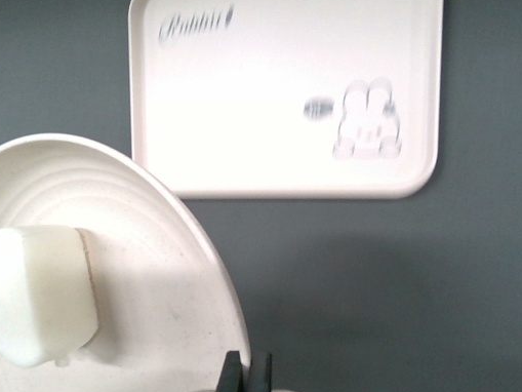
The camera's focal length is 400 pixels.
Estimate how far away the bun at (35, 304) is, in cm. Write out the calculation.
Real size ≈ 5.5 cm
Edges: (21, 227), (47, 362)
Apparent size = sqrt((47 - 21)^2 + (362 - 227)^2) = 137 px
Distance from the camera = focal length * real size / apparent size = 400 * 5.5 / 137 = 16.1 cm
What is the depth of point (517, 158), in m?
0.31
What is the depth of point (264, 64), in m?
0.37
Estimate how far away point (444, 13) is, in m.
0.32
